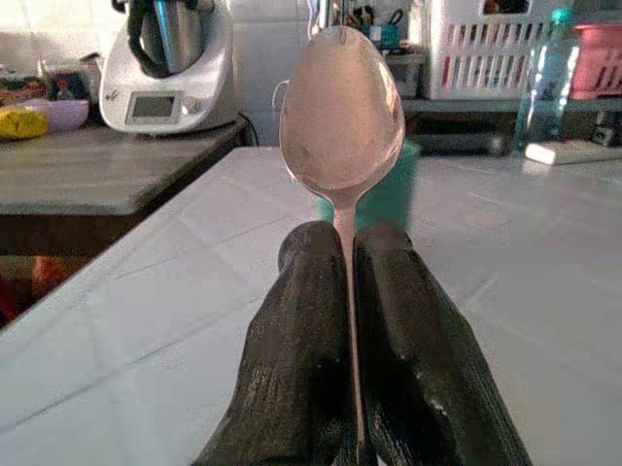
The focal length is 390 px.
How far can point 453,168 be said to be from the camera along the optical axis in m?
0.595

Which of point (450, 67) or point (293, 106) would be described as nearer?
point (293, 106)

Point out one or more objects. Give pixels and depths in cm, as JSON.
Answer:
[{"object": "silver spoon", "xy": [342, 109], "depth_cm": 12.8}]

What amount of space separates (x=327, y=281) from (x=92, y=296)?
28.5 cm

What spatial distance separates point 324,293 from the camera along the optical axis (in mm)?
67

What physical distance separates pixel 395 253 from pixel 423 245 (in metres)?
0.300

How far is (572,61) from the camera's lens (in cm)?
62.4

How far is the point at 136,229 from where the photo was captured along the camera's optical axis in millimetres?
413

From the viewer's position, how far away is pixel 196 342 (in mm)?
246

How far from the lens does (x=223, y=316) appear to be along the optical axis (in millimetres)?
268

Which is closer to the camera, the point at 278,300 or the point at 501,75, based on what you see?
the point at 278,300

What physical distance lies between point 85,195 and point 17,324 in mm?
276

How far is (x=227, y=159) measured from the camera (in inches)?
27.00

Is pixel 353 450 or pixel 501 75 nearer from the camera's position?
pixel 353 450

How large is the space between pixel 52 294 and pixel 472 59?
0.704 m

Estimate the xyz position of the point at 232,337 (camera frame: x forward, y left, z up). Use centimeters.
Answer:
(24.9, 4.9, -6.9)

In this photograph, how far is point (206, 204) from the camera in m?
0.476

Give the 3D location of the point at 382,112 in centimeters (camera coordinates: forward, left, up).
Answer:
(12.7, -2.3, 3.7)
